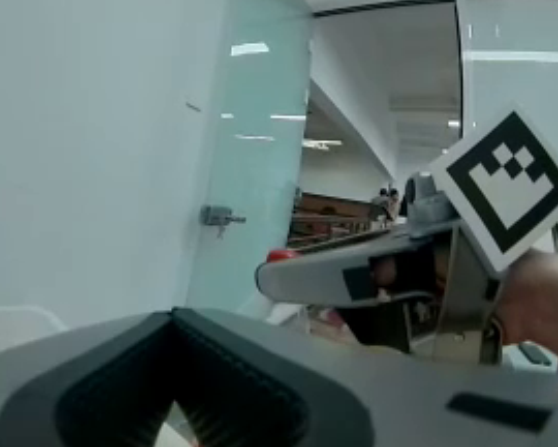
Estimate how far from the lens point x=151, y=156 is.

It's roughly 0.988 meters from the lens.

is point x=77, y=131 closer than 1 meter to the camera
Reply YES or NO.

YES

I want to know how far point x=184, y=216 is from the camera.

It's 1.226 meters away.

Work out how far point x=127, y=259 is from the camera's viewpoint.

About 1.001 meters from the camera.

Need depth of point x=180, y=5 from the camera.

That's 0.923 meters.

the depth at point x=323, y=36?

Roughly 2.580 meters from the viewpoint.

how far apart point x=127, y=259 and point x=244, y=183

It comes to 0.637 meters.

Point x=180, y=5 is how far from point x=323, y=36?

Roughly 2.025 meters in a straight line.

